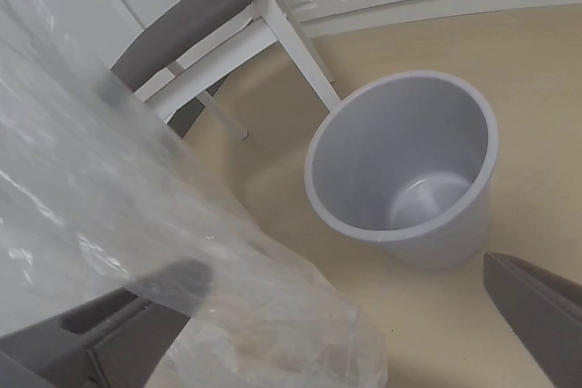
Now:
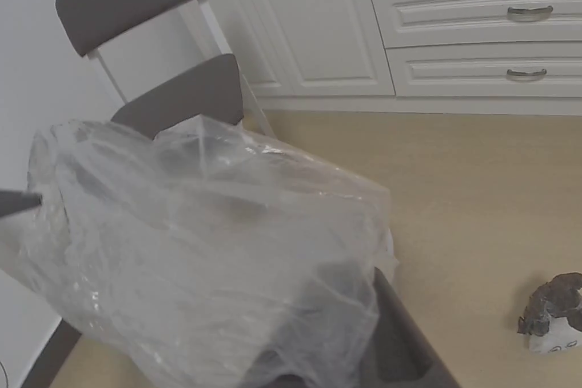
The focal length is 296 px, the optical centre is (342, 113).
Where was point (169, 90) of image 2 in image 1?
out of view
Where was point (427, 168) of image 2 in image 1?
[500, 65]
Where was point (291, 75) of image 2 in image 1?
out of view
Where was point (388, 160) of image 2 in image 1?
[451, 63]
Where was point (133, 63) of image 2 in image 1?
[157, 9]
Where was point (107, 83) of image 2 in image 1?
[124, 13]
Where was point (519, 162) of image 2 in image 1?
out of view
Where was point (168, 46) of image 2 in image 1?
out of view
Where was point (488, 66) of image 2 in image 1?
out of view
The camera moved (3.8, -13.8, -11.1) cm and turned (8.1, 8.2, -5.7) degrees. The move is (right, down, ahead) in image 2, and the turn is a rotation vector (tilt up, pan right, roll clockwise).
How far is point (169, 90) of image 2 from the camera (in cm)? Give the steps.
In image 1: out of view, so can't triangulate
Depth ≈ 63.2 cm
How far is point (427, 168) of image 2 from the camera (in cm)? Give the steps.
In image 1: (500, 65)
Lens distortion: too large to triangulate
Depth ≈ 80.2 cm
